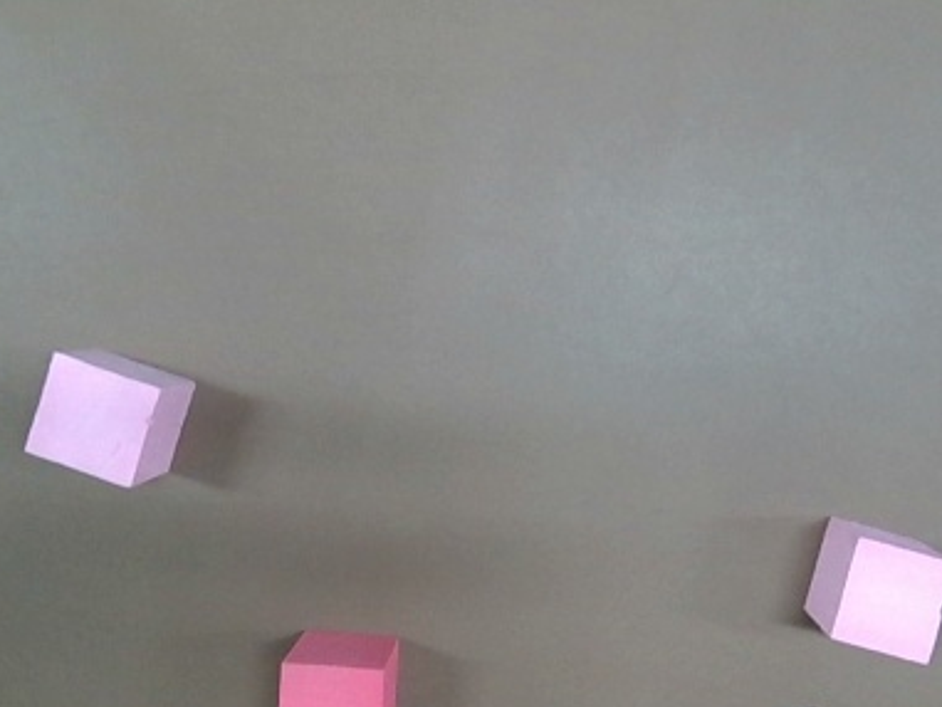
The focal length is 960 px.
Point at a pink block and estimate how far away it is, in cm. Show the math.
Pixel: (112, 411)
Endpoints: (42, 397), (177, 438)
Span in pixels = sqrt((177 - 42)^2 + (438 - 397)^2) = 141 px
Real span: about 7.6 cm
Distance = focal length * real span / span in pixels = 960 * 7.6 / 141 = 51.7 cm
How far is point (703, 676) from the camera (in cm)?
60.5
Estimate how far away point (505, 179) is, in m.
0.586
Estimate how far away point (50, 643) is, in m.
0.596
